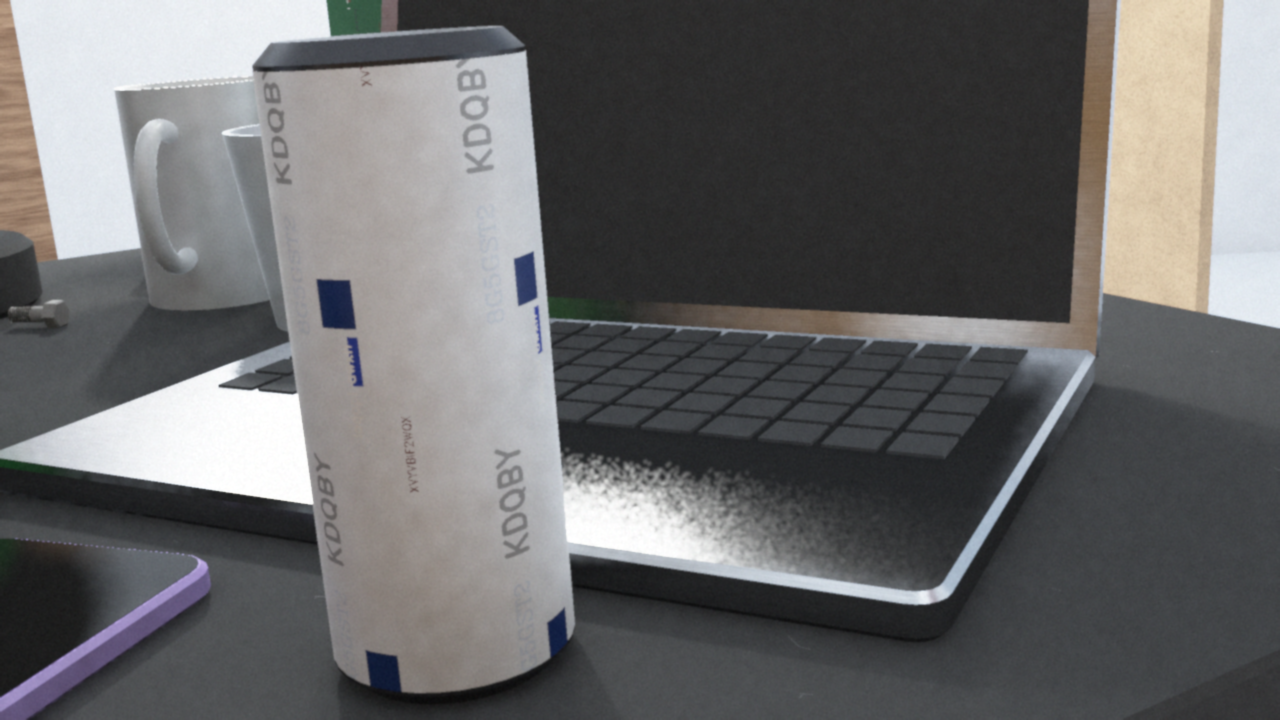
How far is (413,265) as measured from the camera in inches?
9.68

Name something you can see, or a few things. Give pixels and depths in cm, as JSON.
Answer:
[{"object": "can", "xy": [421, 353], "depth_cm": 25.0}, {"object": "mug", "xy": [190, 191], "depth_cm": 65.0}]

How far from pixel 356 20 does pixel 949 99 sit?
13.59 inches

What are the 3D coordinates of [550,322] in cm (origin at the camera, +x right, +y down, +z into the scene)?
(-3.6, -1.5, 54.0)

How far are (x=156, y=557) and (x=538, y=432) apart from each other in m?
0.129

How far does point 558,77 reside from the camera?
1.769 ft

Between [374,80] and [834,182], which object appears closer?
[374,80]

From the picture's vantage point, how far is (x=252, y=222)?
0.594m

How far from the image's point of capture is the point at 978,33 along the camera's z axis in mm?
462

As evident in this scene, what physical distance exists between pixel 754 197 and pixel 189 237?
307 millimetres

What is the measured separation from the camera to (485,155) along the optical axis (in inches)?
9.77

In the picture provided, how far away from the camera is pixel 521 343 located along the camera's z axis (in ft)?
0.859

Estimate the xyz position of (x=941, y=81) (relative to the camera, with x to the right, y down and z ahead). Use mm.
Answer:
(106, -98, 469)

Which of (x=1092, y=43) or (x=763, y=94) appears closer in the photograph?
(x=1092, y=43)

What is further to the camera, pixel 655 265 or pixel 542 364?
pixel 655 265

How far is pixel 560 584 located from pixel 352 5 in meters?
0.482

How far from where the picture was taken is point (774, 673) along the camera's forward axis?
27.8 centimetres

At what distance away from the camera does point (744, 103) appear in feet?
1.650
